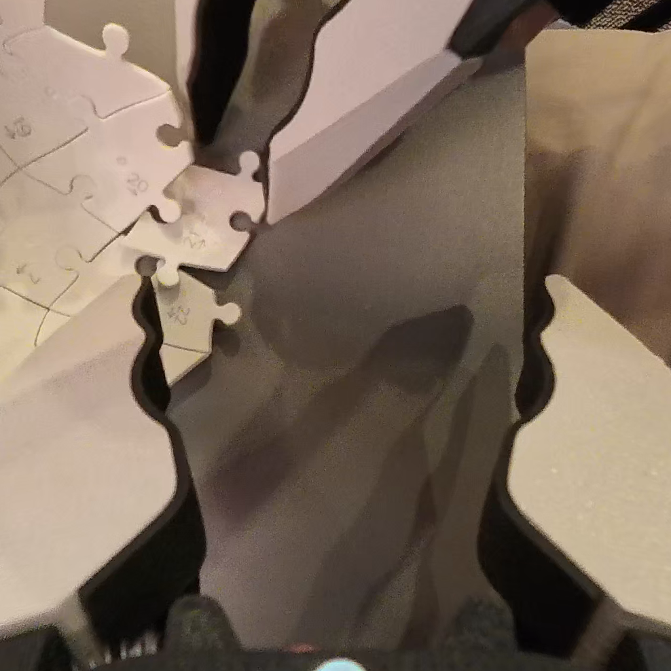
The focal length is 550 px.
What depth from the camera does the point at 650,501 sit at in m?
0.071

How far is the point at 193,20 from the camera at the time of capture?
0.111 metres

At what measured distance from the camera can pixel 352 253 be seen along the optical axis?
0.500 ft

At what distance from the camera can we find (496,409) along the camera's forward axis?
161 mm

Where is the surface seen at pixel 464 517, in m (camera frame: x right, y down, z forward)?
(0.038, 0.052, 0.160)

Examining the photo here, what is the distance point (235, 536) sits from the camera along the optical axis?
0.491 feet

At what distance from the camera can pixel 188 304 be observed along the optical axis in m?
0.142

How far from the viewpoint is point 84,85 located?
4.60 inches

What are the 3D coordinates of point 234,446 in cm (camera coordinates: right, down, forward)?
(-2.7, 2.9, 14.9)

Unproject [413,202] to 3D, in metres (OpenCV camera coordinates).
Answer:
(0.022, -0.038, 0.155)

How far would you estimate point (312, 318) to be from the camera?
0.151 meters

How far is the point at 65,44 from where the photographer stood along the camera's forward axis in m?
0.111
